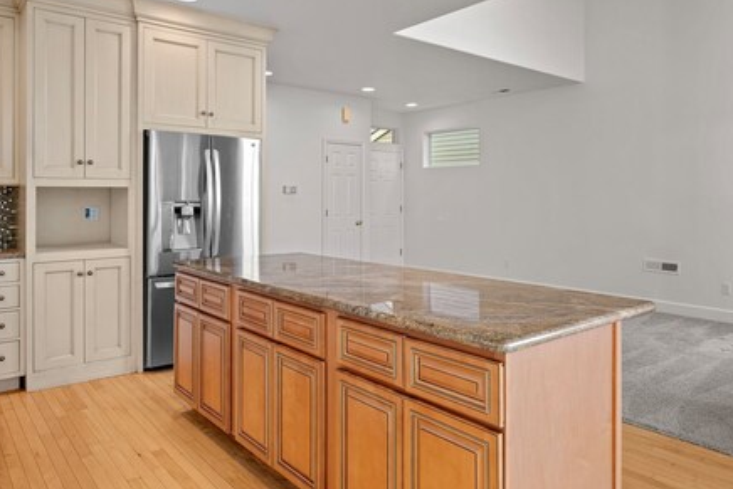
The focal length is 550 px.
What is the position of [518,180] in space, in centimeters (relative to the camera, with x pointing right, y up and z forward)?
(198, 84, 707)

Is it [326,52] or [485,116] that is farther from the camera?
[485,116]

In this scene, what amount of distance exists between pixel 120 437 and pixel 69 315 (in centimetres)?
114

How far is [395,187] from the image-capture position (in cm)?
840

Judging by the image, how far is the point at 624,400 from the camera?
337 centimetres

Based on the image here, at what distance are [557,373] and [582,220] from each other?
17.4 ft

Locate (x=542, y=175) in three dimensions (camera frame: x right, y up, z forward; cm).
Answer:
(221, 87, 681)

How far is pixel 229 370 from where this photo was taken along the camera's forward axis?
2675 mm

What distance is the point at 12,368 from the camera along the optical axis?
11.7 ft

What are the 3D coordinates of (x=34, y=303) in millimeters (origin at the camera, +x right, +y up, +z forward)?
(-2080, -359, 3569)

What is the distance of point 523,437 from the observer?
149 centimetres

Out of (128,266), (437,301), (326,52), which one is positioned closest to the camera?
(437,301)

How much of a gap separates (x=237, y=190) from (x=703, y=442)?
3.38 m

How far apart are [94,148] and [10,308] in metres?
1.12

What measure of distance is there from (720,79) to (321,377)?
521cm

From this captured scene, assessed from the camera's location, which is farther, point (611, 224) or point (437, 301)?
point (611, 224)

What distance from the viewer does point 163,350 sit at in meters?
4.04

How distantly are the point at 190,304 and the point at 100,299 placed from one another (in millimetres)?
1164

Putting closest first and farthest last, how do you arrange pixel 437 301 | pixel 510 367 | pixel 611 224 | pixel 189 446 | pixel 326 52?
pixel 510 367
pixel 437 301
pixel 189 446
pixel 326 52
pixel 611 224

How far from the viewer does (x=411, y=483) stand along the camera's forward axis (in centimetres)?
169

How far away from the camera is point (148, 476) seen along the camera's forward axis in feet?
8.34

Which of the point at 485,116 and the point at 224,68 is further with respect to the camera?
the point at 485,116

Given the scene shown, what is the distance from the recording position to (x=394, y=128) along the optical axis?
8.44 m
